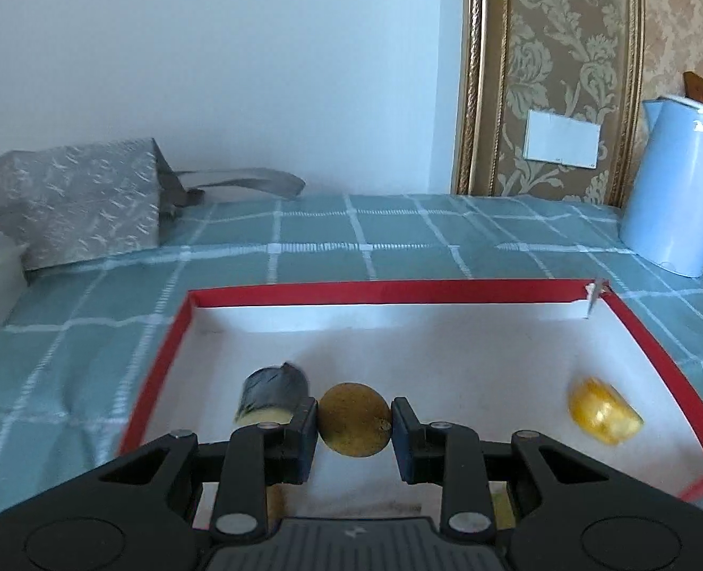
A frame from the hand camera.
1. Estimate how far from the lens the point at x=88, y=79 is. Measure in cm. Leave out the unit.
51.9
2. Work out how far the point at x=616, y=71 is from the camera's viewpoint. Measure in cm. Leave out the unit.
55.7
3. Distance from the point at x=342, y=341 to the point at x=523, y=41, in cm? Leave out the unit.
59.2
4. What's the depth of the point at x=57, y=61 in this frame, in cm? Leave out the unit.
48.3
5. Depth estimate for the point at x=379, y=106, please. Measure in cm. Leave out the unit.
64.4
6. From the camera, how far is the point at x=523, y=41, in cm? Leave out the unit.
52.4
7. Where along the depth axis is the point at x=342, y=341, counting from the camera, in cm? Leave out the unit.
26.5
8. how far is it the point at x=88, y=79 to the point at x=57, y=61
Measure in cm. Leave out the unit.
8.6
